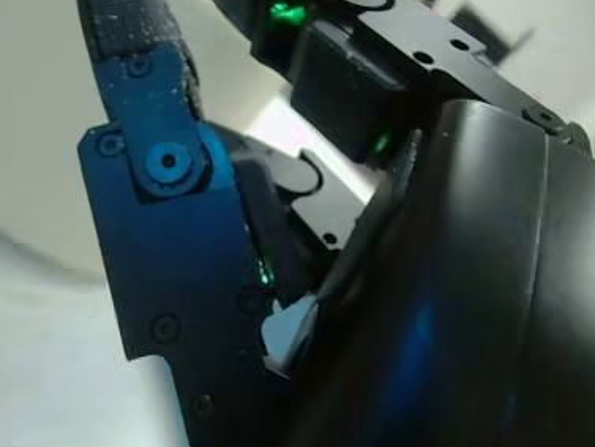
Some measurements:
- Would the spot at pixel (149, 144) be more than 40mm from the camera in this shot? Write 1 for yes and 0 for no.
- 1
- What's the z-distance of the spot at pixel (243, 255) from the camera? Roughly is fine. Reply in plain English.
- The spot at pixel (243, 255) has a depth from the camera of 72mm.
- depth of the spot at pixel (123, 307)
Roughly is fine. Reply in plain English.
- Looking through the camera, the spot at pixel (123, 307) is about 71mm away.
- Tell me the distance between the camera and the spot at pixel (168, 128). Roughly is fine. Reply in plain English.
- In this image, the depth of the spot at pixel (168, 128) is roughly 75mm.
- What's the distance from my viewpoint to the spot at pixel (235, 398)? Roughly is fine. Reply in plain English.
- The distance from the camera to the spot at pixel (235, 398) is 69mm.
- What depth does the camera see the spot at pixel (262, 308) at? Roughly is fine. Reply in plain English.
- The estimated depth of the spot at pixel (262, 308) from the camera is 71mm.
